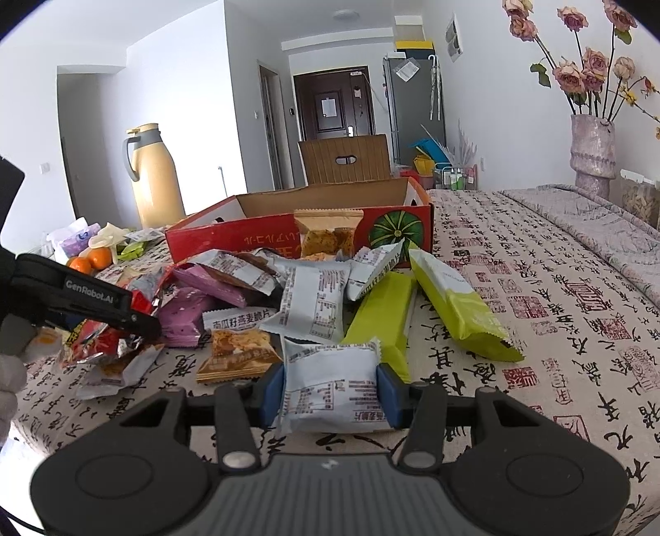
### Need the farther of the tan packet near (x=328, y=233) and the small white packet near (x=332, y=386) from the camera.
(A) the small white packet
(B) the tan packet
B

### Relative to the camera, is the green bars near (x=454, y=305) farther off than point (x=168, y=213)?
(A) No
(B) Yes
A

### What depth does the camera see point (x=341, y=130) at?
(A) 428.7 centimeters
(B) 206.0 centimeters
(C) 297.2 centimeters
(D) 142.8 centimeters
A

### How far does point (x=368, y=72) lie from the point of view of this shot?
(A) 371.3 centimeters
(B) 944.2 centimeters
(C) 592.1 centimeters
A

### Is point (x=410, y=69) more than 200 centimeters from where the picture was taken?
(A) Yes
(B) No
A

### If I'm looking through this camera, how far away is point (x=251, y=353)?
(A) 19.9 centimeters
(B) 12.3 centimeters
A

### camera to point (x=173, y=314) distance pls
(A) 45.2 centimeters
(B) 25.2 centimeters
B

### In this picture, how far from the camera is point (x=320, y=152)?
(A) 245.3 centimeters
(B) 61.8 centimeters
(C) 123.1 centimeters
C

